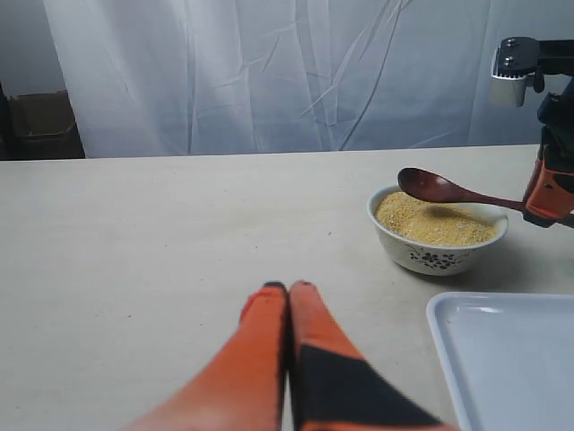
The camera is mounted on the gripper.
Question: bowl visible? (yes/no)
Answer: Yes.

Question: What is the distance between the camera and the point at (335, 79) in cm?
Answer: 77.8 cm.

Question: Along the viewing direction, how far away is the white curtain at pixel (270, 72) in cm?
Answer: 77.3 cm.

